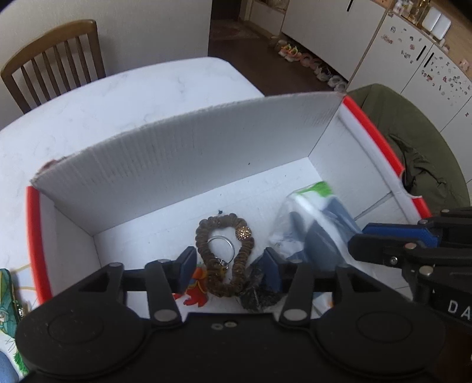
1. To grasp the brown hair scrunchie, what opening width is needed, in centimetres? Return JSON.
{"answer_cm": 4.6}
